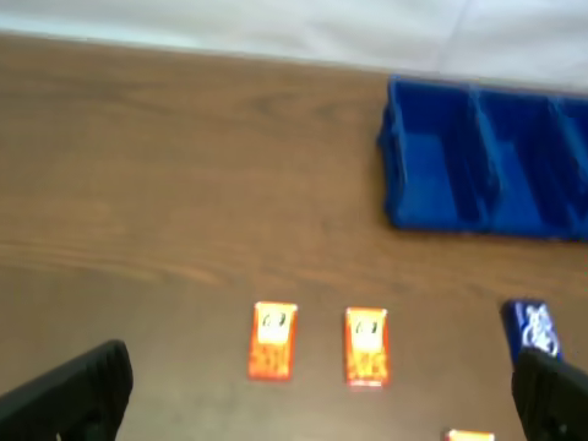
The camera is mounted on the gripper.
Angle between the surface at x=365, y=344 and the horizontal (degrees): 15
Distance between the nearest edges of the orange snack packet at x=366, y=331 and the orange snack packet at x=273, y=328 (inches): 1.8
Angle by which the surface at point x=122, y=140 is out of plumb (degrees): 90
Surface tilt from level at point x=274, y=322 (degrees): 2
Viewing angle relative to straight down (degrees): 33
